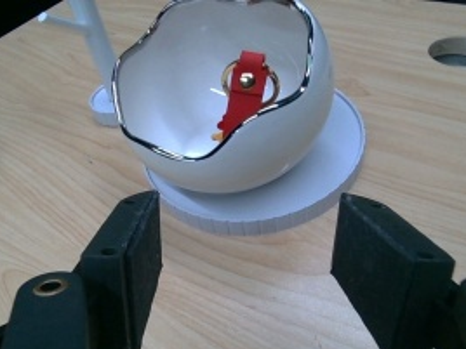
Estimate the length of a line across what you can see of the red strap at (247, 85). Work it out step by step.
Physical size ≈ 3.5 cm
Opposite edges: (236, 125), (256, 53)
Size in pixels = √((256 - 236)² + (125 - 53)²) = 75 px
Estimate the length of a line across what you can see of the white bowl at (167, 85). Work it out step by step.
Physical size ≈ 13.0 cm
Opposite edges: (115, 96), (331, 96)
Size in pixels = 331 - 115 = 216 px
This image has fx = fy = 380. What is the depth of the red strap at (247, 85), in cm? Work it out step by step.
Depth = focal length × physical size / size in pixels = 380 × 3.5 / 75 = 17.7 cm
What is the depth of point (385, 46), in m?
0.357
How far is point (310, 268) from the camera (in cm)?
22.6
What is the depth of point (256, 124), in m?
0.185
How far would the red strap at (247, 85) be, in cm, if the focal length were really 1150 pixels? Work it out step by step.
Depth = focal length × physical size / size in pixels = 1150 × 3.5 / 75 = 53.7 cm
